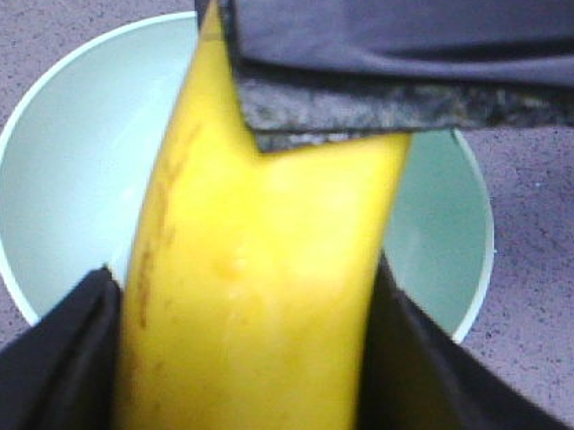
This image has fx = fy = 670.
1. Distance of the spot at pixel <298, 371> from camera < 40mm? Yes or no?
no
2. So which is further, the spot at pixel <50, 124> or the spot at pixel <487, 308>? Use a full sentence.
Looking at the spot at pixel <50, 124> and the spot at pixel <487, 308>, the one further back is the spot at pixel <487, 308>.
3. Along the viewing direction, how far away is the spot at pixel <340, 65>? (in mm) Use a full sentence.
From the viewpoint of this photo, the spot at pixel <340, 65> is 80mm away.
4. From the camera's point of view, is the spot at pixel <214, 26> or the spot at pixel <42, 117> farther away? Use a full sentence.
Between the spot at pixel <42, 117> and the spot at pixel <214, 26>, the greater distance from the camera belongs to the spot at pixel <42, 117>.
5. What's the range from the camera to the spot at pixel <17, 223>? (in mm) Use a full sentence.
Relative to the camera, the spot at pixel <17, 223> sits at a depth of 251mm.
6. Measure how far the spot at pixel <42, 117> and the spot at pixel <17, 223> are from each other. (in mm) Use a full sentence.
The distance separating the spot at pixel <42, 117> and the spot at pixel <17, 223> is roughly 50mm.
